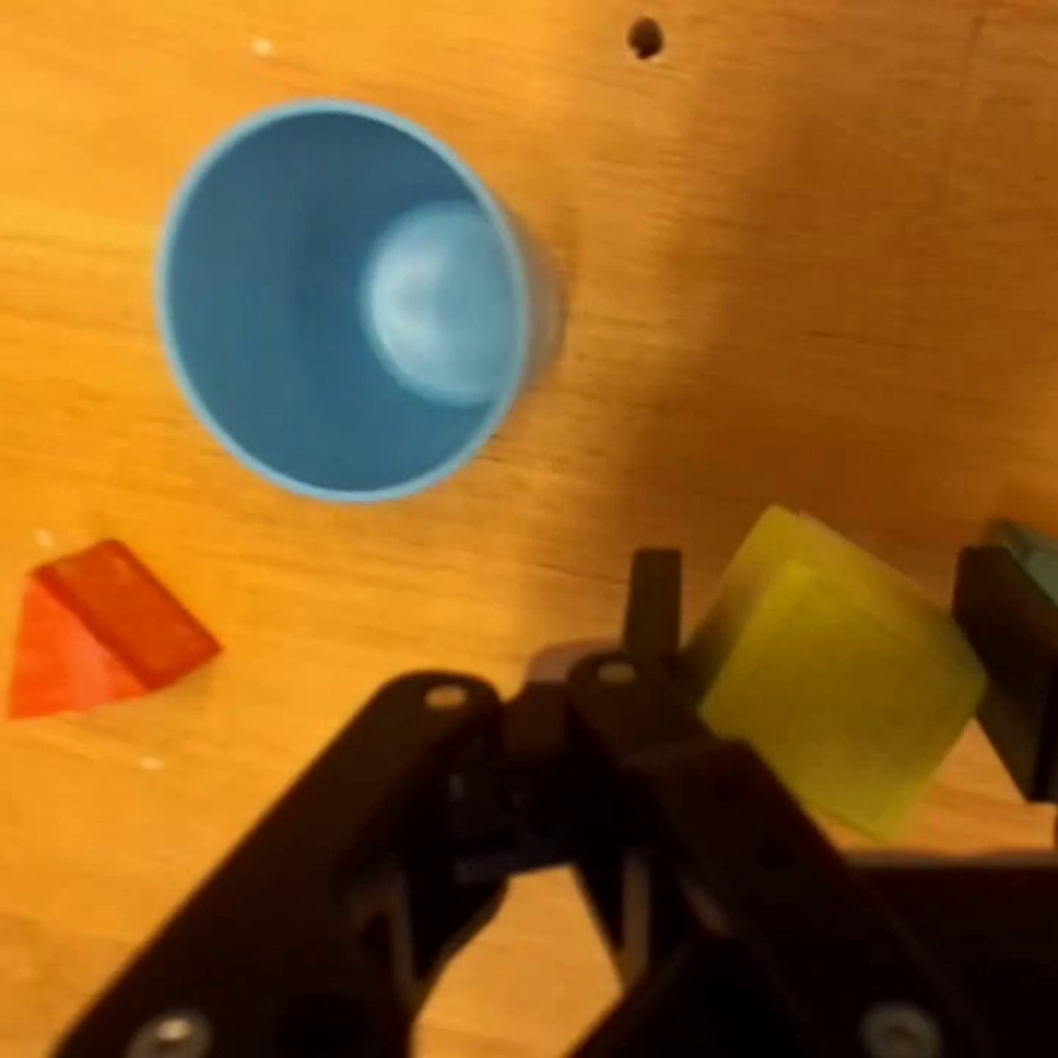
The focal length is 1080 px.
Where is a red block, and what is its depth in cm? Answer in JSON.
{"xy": [109, 644], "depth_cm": 29.8}
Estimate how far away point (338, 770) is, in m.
0.104
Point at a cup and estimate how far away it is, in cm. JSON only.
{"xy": [357, 281], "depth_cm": 29.0}
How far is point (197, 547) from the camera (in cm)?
33.0
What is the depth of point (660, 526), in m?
0.305
